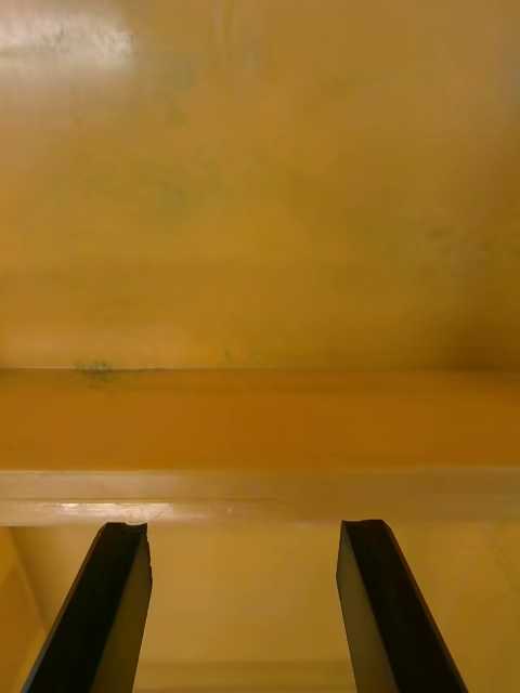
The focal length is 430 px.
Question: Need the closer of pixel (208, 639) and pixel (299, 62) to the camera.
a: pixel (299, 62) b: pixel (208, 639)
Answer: a: pixel (299, 62)

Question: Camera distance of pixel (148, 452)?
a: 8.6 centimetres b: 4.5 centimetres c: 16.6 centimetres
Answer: c: 16.6 centimetres

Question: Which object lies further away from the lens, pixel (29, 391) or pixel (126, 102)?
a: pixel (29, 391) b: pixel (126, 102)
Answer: a: pixel (29, 391)

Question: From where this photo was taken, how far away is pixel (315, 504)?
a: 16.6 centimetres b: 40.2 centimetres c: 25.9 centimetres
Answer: a: 16.6 centimetres

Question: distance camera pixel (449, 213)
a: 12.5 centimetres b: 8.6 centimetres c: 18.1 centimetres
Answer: c: 18.1 centimetres

